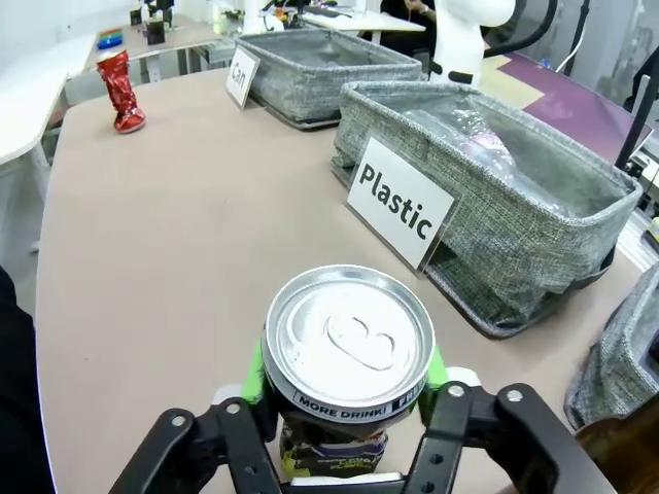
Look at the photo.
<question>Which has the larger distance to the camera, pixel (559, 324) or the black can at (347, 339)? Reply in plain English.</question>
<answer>Of the pair pixel (559, 324) and the black can at (347, 339), the one farther out is pixel (559, 324).</answer>
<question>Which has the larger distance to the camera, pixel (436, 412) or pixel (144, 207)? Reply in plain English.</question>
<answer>Of the pair pixel (436, 412) and pixel (144, 207), the one farther out is pixel (144, 207).</answer>
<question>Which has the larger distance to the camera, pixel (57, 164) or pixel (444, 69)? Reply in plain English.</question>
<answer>Of the pair pixel (57, 164) and pixel (444, 69), the one farther out is pixel (444, 69).</answer>
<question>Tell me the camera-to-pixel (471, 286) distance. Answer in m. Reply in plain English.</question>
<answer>Measured from the camera, pixel (471, 286) is 0.286 m away.</answer>
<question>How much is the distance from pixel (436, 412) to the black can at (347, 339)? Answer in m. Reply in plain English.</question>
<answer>distance from pixel (436, 412) to the black can at (347, 339) is roughly 0.034 m</answer>
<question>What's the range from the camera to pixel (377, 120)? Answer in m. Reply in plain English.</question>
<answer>The camera is separated from pixel (377, 120) by 0.325 m.</answer>
